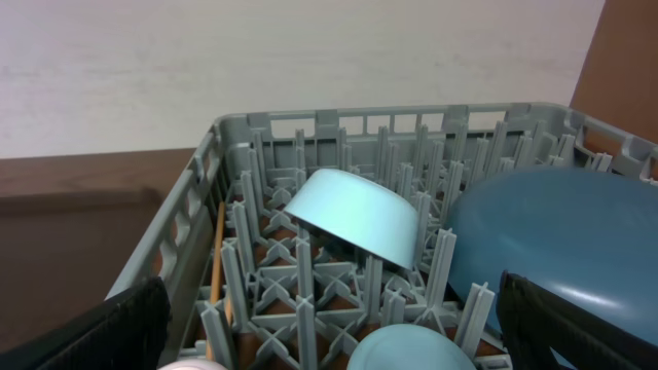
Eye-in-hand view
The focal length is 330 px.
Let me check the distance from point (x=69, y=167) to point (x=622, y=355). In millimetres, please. 681
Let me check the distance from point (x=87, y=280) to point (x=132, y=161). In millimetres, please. 283
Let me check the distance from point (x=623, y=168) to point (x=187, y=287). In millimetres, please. 478
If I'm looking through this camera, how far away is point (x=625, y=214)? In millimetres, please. 233
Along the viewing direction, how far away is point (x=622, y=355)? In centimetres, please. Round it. 6
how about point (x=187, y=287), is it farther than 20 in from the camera No
